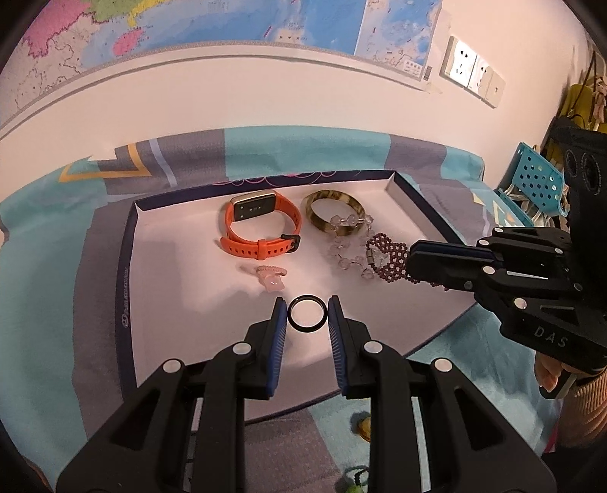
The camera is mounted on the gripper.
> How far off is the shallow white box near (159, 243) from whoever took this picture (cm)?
17 cm
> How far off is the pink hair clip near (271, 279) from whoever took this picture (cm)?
17 cm
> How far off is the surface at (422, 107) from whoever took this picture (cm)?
32 cm
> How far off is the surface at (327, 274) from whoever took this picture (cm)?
19 cm
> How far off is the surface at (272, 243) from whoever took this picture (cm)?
18 cm
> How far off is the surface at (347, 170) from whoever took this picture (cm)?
25 cm
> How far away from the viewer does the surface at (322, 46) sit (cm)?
21 cm
